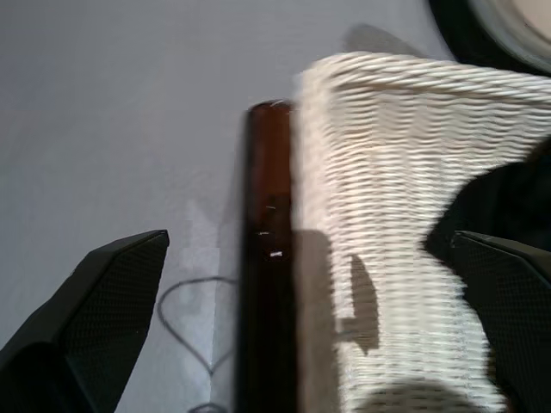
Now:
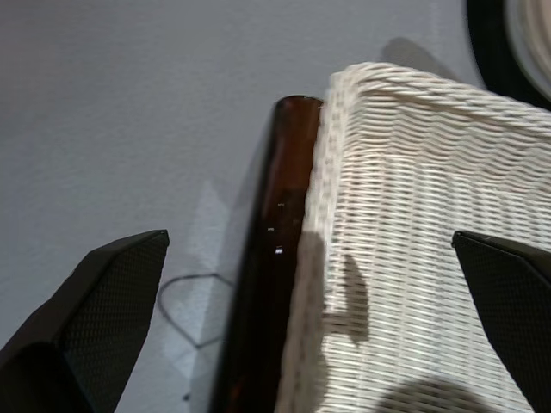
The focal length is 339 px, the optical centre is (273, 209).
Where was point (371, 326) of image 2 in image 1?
[389, 333]
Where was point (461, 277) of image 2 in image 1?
hidden
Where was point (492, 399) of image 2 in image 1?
hidden
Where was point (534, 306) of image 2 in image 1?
on the gripper
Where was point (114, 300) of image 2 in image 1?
on the gripper
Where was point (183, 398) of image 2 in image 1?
out of view
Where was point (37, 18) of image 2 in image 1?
out of view
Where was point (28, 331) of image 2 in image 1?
on the gripper
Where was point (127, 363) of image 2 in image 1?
on the gripper
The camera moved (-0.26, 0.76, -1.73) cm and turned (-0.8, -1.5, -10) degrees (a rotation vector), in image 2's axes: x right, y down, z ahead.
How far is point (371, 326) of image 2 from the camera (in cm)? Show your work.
In image 1: (389, 333)
Lens distortion: small
Corrected for the turn = (389, 333) rotated by (0.8, 1.5, 10) degrees = (375, 348)
Parallax in y = 348 - 326 = 22 px
Pixels from centre = 348 - 209 = 139 px
Depth = (focal length * move down - pixels from centre * move ahead) / parallax = (339 * 0.76 - 139 * (-1.73)) / 22 = (257.64 - (-240.47)) / 22 = 498.11 / 22 = 22.6 cm
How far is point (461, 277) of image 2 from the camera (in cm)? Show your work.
In image 1: hidden, so can't triangulate
Depth by eye: about 24.2 cm
